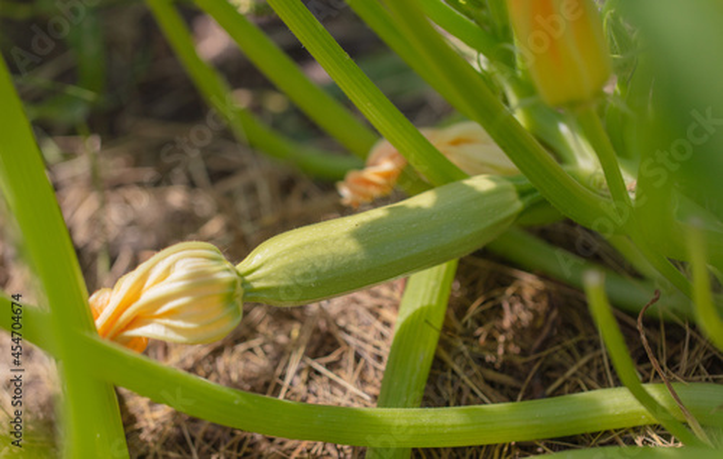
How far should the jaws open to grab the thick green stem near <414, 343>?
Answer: about 2.0 cm
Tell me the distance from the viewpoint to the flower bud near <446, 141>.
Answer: about 55.2 cm
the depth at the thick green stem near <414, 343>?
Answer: about 52.0 cm
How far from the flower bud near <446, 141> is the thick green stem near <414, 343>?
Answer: about 10.7 cm
